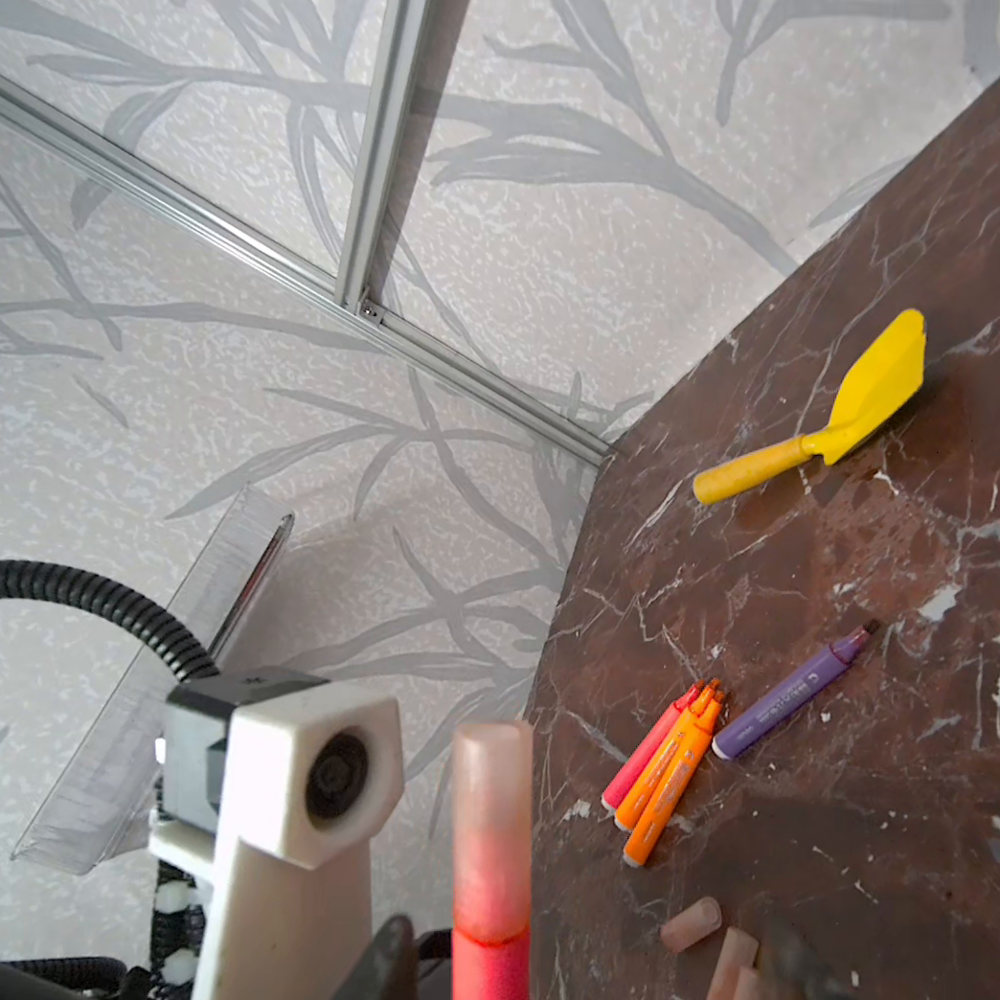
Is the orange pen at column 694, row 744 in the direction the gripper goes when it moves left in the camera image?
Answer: no
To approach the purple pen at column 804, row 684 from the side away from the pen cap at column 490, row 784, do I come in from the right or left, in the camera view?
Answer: right
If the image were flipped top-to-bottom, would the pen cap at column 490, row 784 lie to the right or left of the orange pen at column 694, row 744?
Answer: left
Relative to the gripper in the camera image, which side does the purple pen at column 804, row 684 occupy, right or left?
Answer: right
